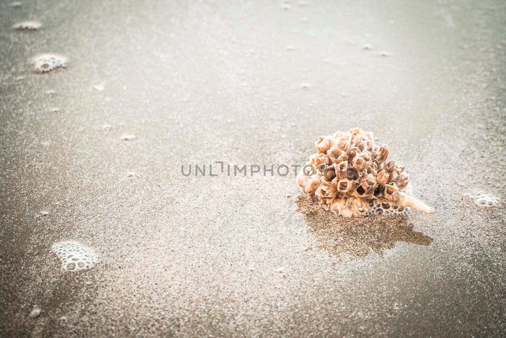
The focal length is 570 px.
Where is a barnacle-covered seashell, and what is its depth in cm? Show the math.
Pixel: (357, 177)
Opposite edges: (310, 158), (433, 208)
Size in pixels = √((433 - 310)² + (208 - 158)²) = 133 px
Real size ≈ 7.5 cm
Depth = focal length × real size / size in pixels = 570 × 7.5 / 133 = 32.1 cm
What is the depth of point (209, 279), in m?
0.300
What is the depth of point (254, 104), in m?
0.415
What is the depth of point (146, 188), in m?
0.350
